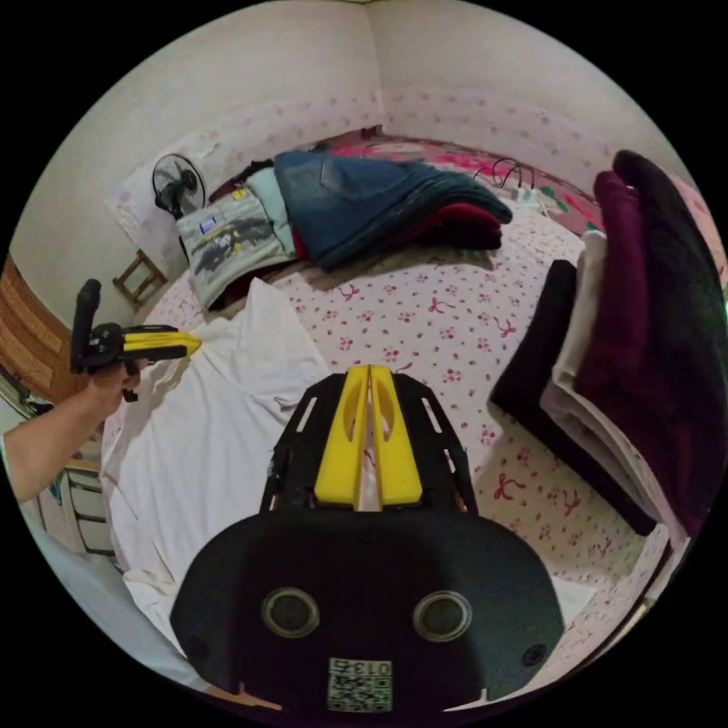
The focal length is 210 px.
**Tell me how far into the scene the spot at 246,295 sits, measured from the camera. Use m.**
Somewhere near 0.294 m.

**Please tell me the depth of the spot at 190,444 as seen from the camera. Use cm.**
Roughly 20.3 cm.

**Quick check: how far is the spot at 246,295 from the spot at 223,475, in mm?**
About 261 mm apart.

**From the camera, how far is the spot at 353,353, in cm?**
It's 22.6 cm away.

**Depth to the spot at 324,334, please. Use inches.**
Looks like 9.5 in.

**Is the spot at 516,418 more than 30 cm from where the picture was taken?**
No.

